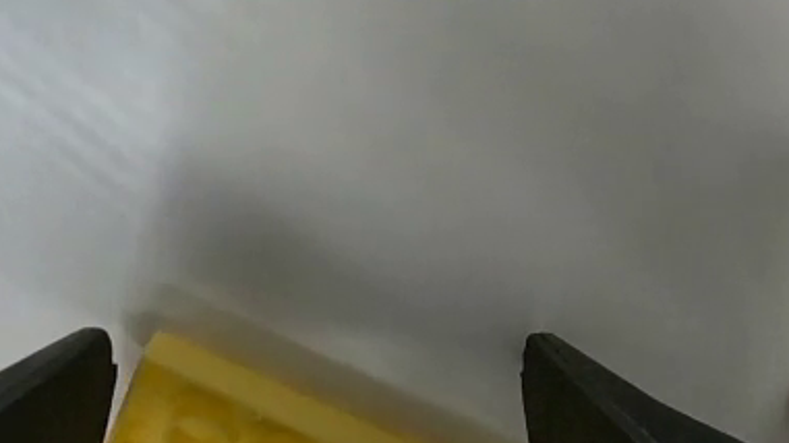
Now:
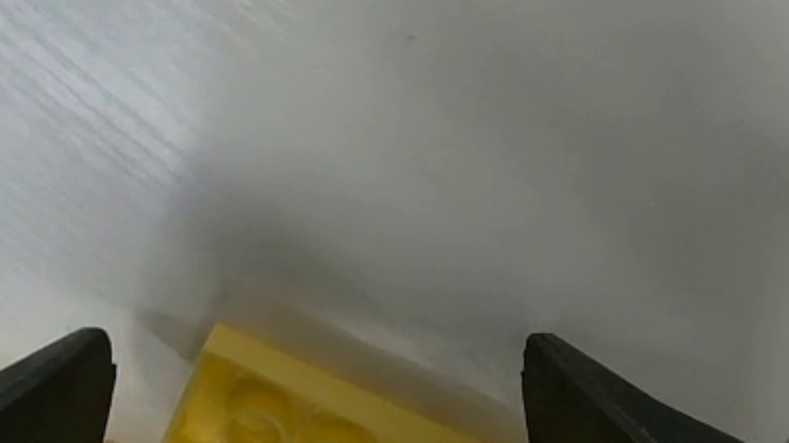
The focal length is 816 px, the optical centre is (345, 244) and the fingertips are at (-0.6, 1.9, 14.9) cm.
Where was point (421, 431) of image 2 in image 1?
[365, 437]
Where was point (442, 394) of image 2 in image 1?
[387, 401]
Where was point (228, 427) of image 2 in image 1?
[170, 435]
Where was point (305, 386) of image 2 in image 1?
[248, 393]
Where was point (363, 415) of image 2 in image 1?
[307, 421]
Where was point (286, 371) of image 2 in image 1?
[230, 379]
